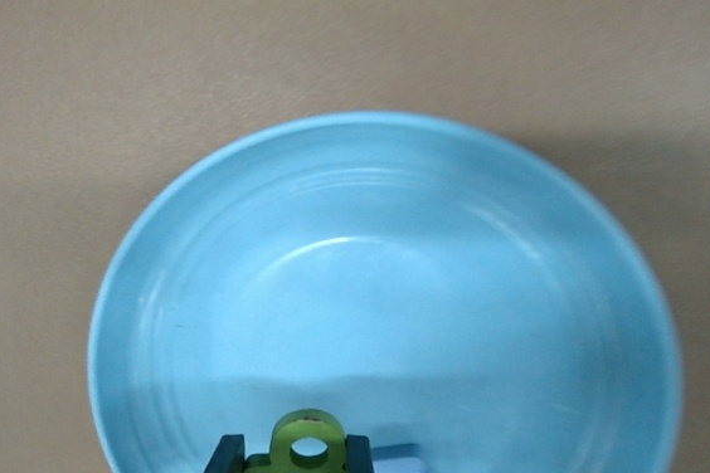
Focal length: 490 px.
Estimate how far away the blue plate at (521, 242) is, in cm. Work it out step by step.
True size ≈ 18.7 cm
Edges: (102, 285), (680, 374)
Size in pixels = sqrt((680 - 102)^2 + (374 - 285)^2) = 585 px
Distance = focal length * true size / size in pixels = 490 * 18.7 / 585 = 15.7 cm
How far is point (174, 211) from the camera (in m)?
0.161
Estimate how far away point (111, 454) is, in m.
0.184
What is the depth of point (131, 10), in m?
0.166
